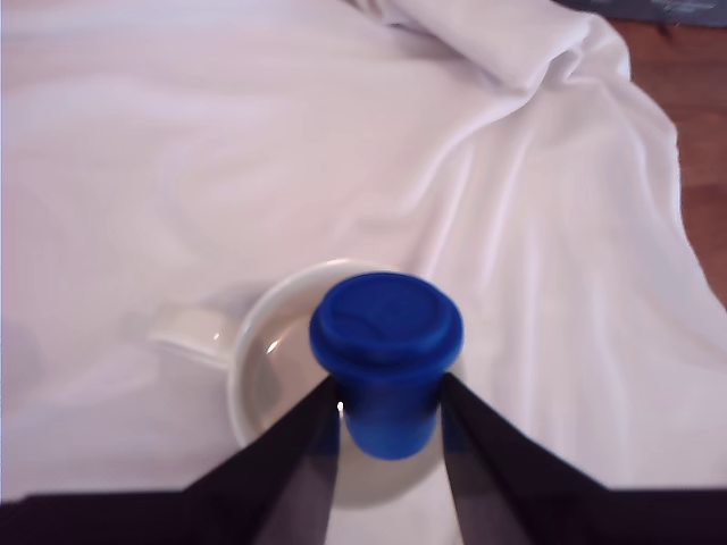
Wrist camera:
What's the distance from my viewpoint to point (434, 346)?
108 millimeters.

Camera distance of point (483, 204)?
312 millimeters.

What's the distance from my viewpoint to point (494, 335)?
290 millimeters.

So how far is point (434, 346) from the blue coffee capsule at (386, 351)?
11 millimeters.

